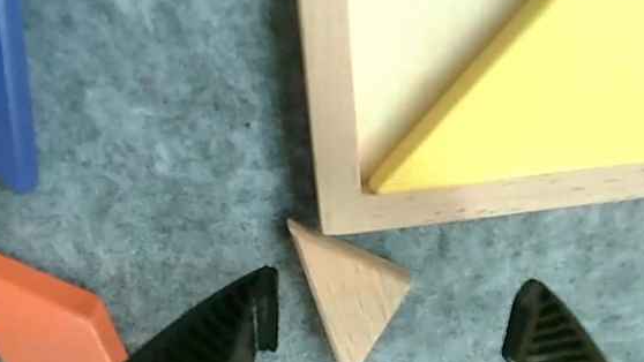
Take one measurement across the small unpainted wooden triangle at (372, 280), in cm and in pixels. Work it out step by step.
Physical size ~ 2.4 cm
Edge pixels: (315, 302), (405, 269)
Size in the image = sqrt((405 - 315)**2 + (302 - 269)**2) = 96 px
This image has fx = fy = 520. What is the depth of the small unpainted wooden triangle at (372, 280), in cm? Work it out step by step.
Depth = focal length * physical size / size in the image = 520 * 2.4 / 96 = 13.0 cm
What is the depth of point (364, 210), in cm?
11.9
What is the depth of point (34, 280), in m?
0.119
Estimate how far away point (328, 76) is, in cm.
10.7
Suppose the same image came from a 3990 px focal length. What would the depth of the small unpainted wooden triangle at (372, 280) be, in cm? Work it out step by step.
Depth = focal length * physical size / size in the image = 3990 * 2.4 / 96 = 99.8 cm
